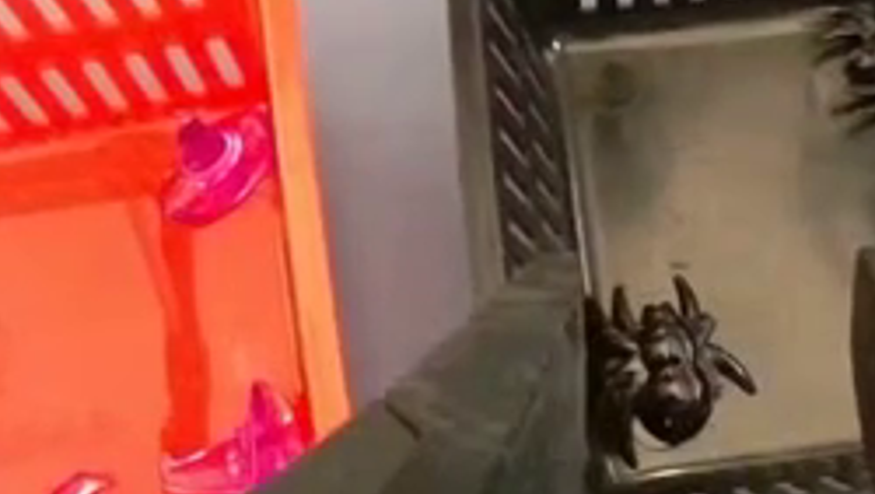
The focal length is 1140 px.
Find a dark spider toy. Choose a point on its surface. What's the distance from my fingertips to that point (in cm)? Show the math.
Where the fingertips would meet: pixel (712, 331), depth ≈ 10.9 cm
Dark spider toy: pixel (659, 366), depth ≈ 19.4 cm
Ahead = object depth - fingertip depth = 19.4 - 10.9 = 8.5 cm
Right of the fingertips ≈ -0.1 cm
Down from the fingertips ≈ 2.0 cm
Distance = √(ahead² + right² + down²) = √(8.5² + (-0.1)² + 2.0²) = 8.7 cm
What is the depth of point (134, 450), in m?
0.19
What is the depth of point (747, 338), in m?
0.20
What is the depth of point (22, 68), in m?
0.19
